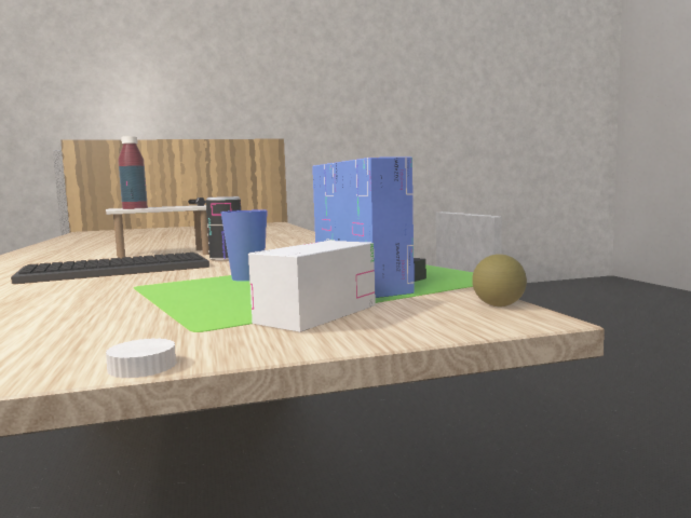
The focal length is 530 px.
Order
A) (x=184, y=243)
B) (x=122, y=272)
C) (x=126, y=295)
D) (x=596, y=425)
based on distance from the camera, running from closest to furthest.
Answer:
(x=126, y=295), (x=122, y=272), (x=184, y=243), (x=596, y=425)

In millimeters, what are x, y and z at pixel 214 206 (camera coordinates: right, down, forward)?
(-247, -98, 1003)

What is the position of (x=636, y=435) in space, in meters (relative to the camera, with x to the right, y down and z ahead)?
(0.965, 0.585, 1.769)

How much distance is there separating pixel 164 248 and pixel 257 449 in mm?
812

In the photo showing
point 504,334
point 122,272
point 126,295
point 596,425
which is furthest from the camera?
point 596,425

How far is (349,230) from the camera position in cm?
68.4

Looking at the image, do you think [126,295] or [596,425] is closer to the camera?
[126,295]

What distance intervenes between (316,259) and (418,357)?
137 millimetres

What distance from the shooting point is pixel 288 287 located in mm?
493

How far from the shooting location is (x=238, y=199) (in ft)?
3.350

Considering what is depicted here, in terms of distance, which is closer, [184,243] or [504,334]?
[504,334]

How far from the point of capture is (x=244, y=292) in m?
0.692

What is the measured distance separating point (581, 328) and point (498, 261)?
0.361ft

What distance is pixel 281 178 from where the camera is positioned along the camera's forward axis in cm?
219.0

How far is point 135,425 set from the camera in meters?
1.961

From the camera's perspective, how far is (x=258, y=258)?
20.16 inches

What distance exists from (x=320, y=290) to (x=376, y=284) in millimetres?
135

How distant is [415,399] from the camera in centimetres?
212.0

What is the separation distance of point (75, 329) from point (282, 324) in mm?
213

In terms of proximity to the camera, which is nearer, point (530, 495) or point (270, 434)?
point (530, 495)

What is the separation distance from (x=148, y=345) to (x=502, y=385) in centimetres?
205.0

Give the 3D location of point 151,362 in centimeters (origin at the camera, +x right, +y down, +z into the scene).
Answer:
(-14.2, 7.6, 39.1)

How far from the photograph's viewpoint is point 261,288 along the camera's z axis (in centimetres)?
51.5
